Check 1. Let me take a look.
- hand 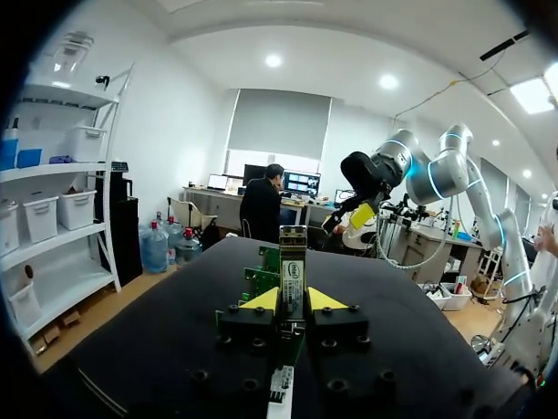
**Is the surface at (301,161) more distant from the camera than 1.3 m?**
Yes.

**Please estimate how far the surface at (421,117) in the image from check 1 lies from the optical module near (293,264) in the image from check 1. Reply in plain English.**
Close to 3.59 m.

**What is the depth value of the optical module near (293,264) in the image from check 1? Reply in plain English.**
Maybe 0.12 m.

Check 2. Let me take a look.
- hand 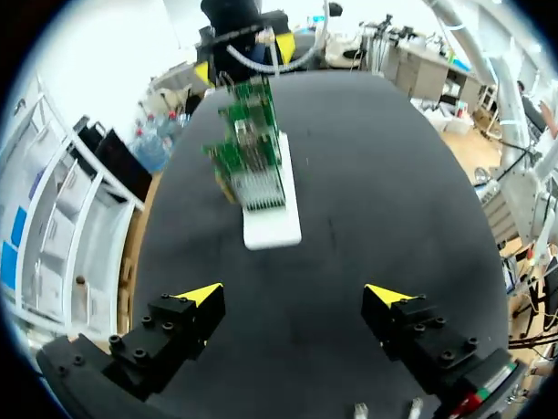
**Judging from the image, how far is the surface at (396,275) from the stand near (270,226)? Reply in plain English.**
Straight line: 0.19 m.

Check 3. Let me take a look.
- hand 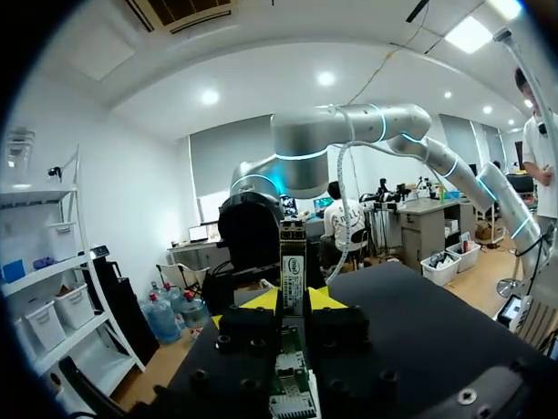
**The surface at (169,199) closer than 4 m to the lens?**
Yes.

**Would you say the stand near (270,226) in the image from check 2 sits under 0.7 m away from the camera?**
Yes.

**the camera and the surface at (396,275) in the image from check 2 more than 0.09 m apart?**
Yes.

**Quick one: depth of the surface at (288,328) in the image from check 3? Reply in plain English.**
Looks like 0.21 m.

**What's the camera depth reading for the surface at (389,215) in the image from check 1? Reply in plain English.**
About 2.35 m.

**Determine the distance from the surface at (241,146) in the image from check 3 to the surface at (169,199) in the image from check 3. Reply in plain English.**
1.47 m

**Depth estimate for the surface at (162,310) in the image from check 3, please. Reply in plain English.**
The surface at (162,310) in the image from check 3 sits about 1.31 m away.

